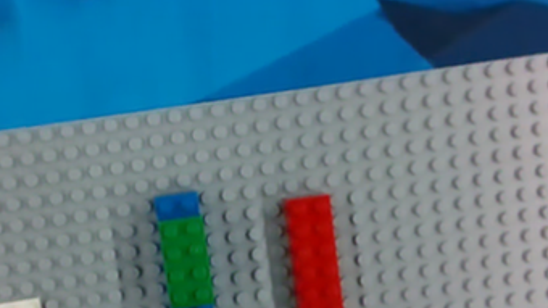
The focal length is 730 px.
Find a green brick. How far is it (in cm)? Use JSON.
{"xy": [182, 233], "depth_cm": 26.1}
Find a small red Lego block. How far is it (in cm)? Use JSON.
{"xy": [307, 210], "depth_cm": 26.9}
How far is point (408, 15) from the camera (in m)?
0.272
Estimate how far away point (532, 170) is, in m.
0.280
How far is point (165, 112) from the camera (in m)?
0.272
